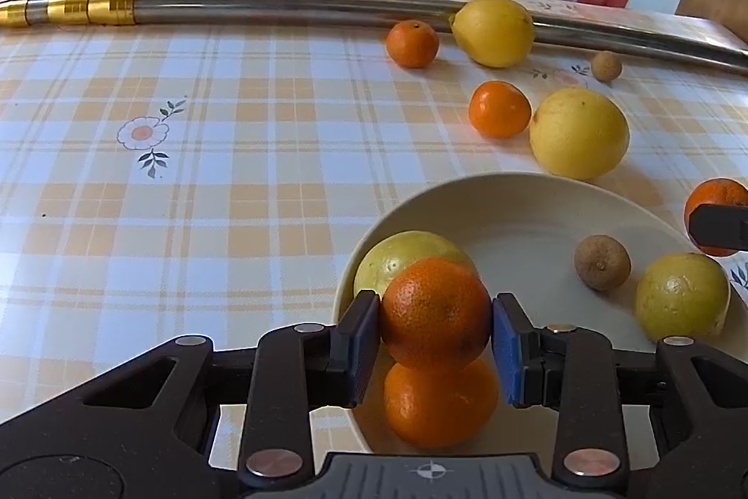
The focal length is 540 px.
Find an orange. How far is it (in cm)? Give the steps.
Position in the image: (436, 305)
Opposite edges: (435, 257), (435, 371)
Apparent size = 371 - 257 = 114 px
Real size: about 3.0 cm
Depth = focal length * real size / apparent size = 540 * 3.0 / 114 = 14.2 cm
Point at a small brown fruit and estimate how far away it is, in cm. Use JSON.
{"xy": [600, 259], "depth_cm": 24.6}
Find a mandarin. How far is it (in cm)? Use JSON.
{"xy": [720, 191], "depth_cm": 23.2}
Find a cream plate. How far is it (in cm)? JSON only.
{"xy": [520, 227], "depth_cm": 27.2}
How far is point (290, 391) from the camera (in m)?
0.08
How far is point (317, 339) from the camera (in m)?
0.10
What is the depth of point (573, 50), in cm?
47.8
